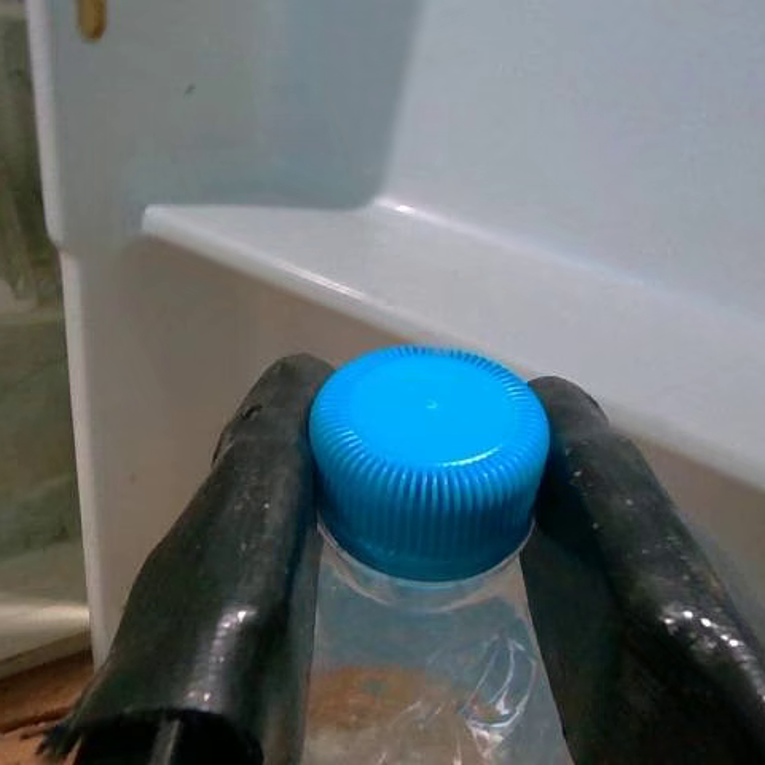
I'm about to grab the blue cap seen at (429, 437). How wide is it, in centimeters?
2.6 cm
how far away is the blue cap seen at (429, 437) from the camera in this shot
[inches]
2.9 in
